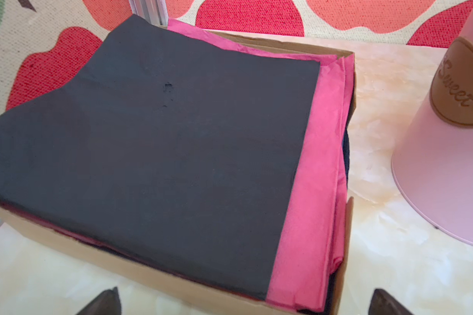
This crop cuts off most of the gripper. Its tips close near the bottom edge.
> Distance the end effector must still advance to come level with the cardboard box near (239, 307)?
The cardboard box near (239, 307): 1.3 centimetres.
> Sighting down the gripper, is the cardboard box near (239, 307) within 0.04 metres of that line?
yes
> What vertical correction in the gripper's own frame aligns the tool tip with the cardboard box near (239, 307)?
Shift 2.2 centimetres down.
